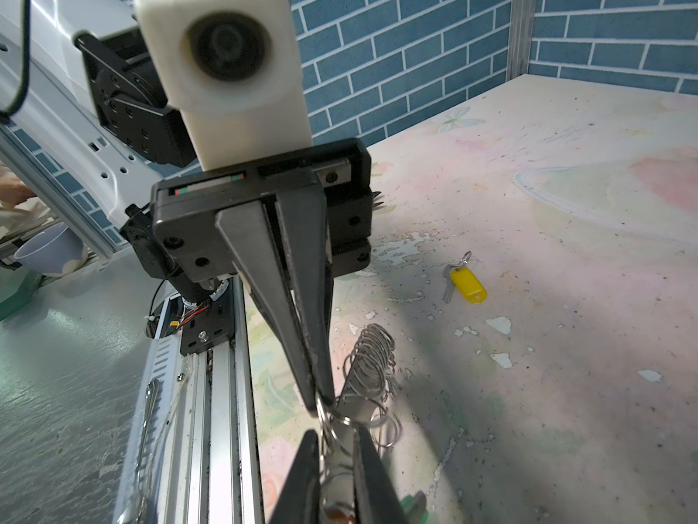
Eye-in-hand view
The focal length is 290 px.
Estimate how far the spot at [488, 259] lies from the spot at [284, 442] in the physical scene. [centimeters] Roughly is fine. 28 centimetres
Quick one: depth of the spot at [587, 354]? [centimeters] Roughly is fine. 25 centimetres
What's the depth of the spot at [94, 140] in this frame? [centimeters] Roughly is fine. 27 centimetres
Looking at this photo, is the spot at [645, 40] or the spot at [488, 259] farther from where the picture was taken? the spot at [645, 40]
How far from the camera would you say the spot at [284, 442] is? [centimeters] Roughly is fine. 26 centimetres
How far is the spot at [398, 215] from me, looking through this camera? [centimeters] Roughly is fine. 45 centimetres
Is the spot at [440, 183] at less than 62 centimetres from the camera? yes
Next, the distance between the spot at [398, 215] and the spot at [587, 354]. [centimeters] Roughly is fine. 27 centimetres
